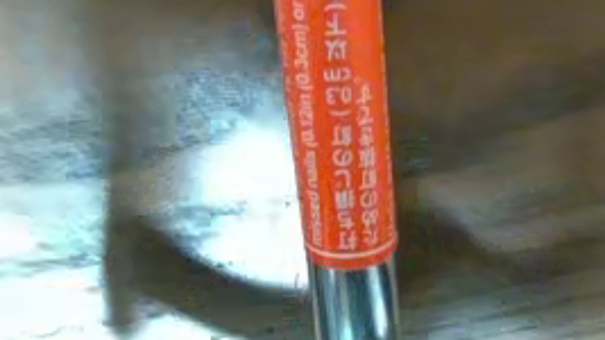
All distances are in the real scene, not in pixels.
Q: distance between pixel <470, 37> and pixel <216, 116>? ~1.3in
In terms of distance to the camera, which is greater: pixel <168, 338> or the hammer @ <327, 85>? pixel <168, 338>
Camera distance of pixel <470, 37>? ~3.4in
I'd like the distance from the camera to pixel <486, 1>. ~3.3in
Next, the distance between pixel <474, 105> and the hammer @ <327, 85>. ~1.1in
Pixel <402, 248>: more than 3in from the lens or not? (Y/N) Y
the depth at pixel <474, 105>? ~3.5in
